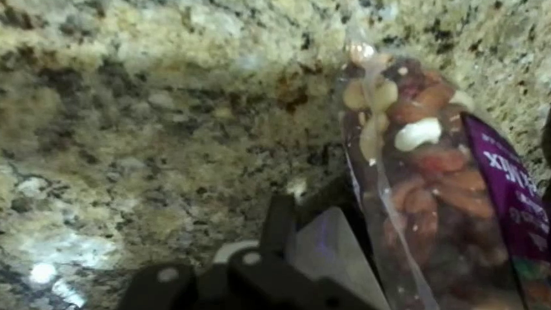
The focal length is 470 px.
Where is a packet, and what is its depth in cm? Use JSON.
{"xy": [444, 185], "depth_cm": 17.0}
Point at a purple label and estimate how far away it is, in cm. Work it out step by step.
Position in the image: (512, 190)
Edge pixels: (488, 125), (536, 260)
Span in the image = √((536 - 488)² + (260 - 125)²) = 143 px
Actual span ≈ 5.7 cm
Depth = focal length × actual span / span in the image = 470 × 5.7 / 143 = 18.7 cm
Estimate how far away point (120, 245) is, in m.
0.237
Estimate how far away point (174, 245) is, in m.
0.252
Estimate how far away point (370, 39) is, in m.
0.210
